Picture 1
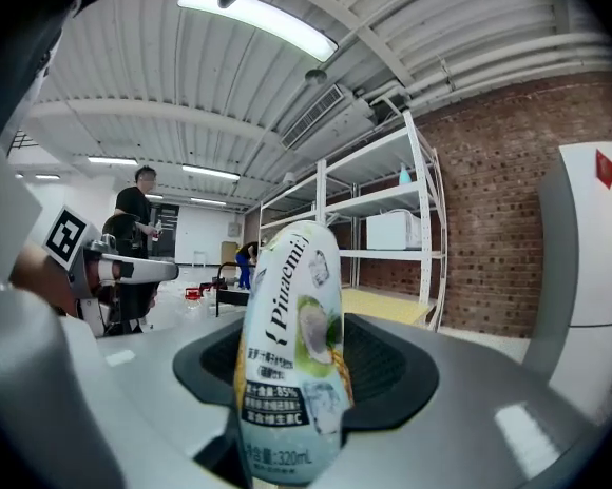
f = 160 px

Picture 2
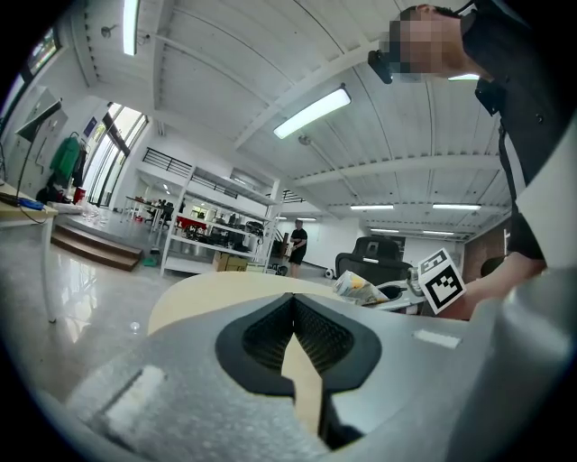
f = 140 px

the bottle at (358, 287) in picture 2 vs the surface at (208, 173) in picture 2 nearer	bottle at (358, 287) in picture 2
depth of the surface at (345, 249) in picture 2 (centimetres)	480.8
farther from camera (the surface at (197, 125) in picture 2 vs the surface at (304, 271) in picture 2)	surface at (304, 271) in picture 2
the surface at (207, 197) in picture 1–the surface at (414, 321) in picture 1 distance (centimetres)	586.3
